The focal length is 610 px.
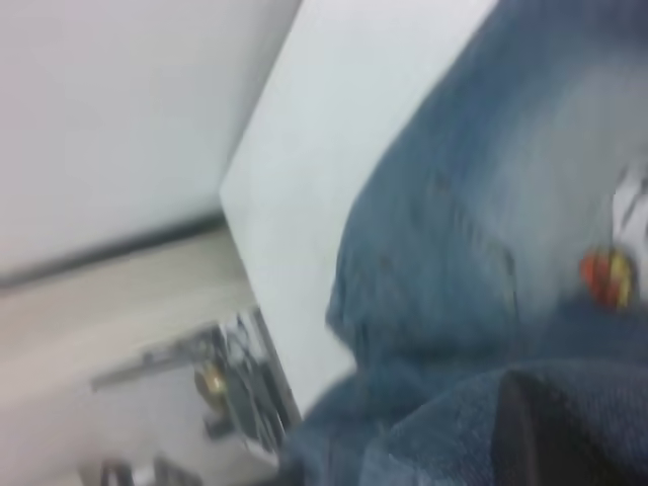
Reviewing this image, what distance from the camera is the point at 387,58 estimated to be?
1.295 ft

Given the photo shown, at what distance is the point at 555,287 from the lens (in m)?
0.297

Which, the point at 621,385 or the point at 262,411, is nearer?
the point at 621,385

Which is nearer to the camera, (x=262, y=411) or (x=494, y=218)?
(x=494, y=218)

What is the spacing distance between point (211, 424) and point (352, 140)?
126.22 inches

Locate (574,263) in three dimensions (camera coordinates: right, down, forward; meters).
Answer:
(0.117, 0.007, 0.283)

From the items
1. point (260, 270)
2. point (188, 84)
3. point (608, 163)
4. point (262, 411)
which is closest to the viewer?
point (608, 163)

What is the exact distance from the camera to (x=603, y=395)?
11.6 cm

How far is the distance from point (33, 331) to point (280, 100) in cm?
58.5

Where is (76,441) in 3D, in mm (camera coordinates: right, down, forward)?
(-1264, 1012, 3250)

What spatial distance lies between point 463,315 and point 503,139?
0.104 metres

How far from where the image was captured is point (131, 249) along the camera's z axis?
1.067 m

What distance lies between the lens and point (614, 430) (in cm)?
11.2

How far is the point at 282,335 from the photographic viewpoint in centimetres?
89.0

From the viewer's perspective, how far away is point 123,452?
10.844 ft

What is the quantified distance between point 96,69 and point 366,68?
0.764 ft

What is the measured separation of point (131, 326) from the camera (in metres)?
0.978
